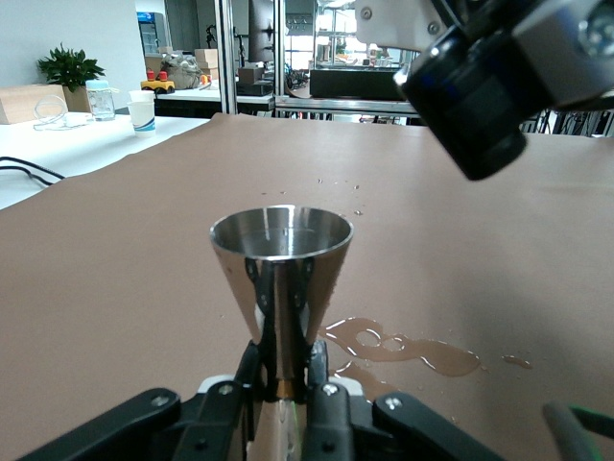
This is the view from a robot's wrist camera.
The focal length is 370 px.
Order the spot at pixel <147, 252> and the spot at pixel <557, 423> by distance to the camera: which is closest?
spot at pixel <557, 423>
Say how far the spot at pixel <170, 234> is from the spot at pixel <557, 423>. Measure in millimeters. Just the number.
416
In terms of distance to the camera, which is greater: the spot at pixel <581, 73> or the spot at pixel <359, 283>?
spot at pixel <359, 283>
